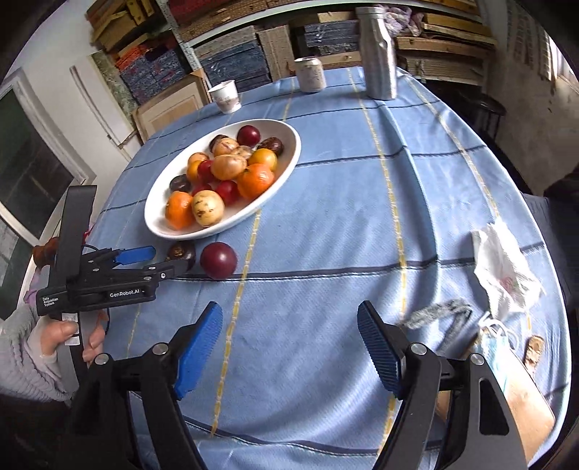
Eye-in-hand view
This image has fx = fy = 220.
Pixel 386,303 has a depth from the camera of 17.1 centimeters.
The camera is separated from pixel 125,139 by 115.2 centimeters.
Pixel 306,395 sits 15.0 centimeters from the camera.
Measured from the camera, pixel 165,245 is 29.0 centimeters away.
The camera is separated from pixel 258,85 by 113.5 centimeters.
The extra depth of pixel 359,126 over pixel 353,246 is 10.6 centimeters.
